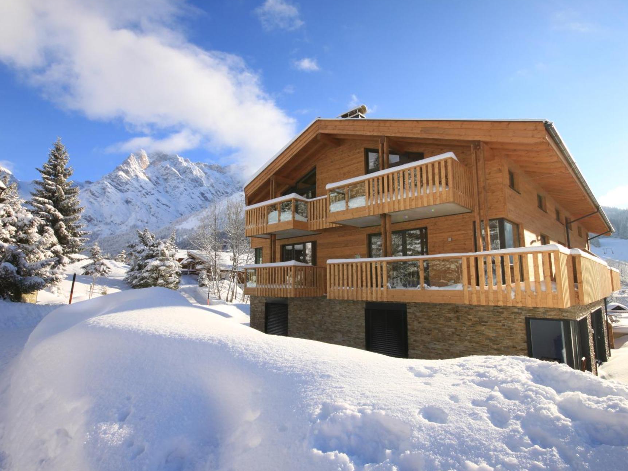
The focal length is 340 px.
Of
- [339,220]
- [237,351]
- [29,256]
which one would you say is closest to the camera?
[237,351]

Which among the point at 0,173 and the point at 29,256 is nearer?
the point at 29,256

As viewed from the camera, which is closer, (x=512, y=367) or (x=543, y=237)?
(x=512, y=367)

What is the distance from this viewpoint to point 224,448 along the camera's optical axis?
344 centimetres

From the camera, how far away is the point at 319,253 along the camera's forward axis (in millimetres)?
15043

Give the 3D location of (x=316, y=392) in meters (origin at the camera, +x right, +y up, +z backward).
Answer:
(0.02, -1.75, -3.74)

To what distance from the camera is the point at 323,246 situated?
1493 centimetres

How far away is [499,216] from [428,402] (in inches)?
328

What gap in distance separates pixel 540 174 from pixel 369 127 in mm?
6395

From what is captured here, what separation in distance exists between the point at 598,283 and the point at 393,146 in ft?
25.7

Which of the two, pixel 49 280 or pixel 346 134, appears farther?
pixel 49 280

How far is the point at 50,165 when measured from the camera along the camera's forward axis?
99.1 ft

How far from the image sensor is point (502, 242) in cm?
1012

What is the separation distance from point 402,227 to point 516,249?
4619mm

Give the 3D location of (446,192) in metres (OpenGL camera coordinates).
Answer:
(3.77, 1.22, -9.72)

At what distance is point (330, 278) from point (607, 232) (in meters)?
23.7

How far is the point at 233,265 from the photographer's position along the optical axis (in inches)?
1452

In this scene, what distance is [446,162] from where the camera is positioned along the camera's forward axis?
9.97 metres

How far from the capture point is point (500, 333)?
880 cm

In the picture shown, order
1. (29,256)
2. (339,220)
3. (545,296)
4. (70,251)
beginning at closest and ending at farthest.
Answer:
(545,296) < (339,220) < (29,256) < (70,251)

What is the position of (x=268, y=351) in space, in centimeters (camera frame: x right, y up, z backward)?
(-67, -169, -490)

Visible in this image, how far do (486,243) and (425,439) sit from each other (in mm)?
8165

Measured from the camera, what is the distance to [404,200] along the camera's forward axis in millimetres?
10715
